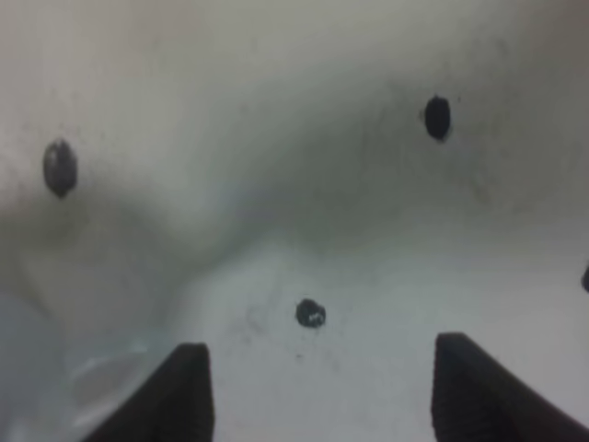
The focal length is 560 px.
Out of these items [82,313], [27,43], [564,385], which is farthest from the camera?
[564,385]

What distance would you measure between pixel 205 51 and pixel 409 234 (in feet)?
0.27

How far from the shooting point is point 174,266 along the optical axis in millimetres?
171

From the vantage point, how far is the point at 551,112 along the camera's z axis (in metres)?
0.17

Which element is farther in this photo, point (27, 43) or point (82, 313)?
point (82, 313)

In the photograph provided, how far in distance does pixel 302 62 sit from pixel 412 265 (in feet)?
0.23

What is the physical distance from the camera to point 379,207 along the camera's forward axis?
0.566ft

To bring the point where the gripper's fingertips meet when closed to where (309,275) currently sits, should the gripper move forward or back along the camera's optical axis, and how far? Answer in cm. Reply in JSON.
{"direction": "forward", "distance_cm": 5.6}

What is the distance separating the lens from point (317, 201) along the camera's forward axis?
17.0cm

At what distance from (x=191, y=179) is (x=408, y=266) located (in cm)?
7.3

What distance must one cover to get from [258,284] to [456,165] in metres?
0.07

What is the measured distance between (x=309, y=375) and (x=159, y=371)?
0.298 feet

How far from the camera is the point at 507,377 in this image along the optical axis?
0.314ft

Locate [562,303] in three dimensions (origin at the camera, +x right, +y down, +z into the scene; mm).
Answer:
(88, 27, 187)

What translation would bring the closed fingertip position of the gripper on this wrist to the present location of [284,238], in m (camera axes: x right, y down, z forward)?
(-0.006, -0.025, 0.052)

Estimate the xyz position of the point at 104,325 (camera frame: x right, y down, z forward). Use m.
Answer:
(-0.059, 0.032, 0.174)

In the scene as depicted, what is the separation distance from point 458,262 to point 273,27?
0.09 metres

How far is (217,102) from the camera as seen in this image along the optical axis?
0.16 m

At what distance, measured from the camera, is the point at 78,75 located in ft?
0.51

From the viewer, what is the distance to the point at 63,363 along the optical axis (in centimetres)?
17.6

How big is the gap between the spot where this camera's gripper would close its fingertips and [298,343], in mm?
62

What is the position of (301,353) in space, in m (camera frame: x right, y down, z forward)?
(0.001, 0.042, 0.182)

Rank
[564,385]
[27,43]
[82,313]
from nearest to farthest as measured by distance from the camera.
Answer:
[27,43], [82,313], [564,385]

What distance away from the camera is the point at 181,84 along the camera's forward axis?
15.8 centimetres

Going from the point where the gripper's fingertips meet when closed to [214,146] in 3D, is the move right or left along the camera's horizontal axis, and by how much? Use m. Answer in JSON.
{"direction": "left", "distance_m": 0.026}

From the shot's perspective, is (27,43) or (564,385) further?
(564,385)

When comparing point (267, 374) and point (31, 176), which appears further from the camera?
point (267, 374)
